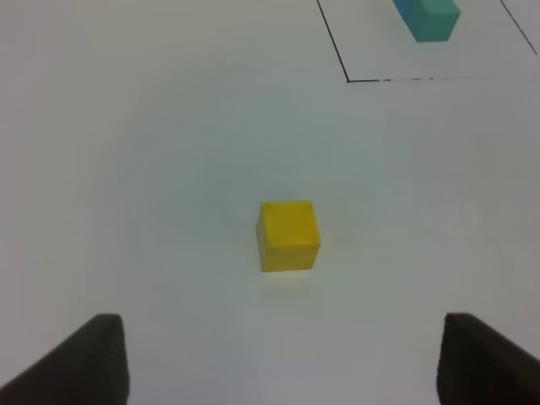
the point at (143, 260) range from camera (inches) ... 15.3
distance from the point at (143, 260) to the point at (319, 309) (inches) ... 5.4
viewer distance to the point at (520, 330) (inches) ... 15.2
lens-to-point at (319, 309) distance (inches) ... 14.9
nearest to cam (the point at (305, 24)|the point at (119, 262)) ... point at (119, 262)
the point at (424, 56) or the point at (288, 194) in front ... point at (288, 194)
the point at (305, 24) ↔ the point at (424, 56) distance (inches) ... 5.3
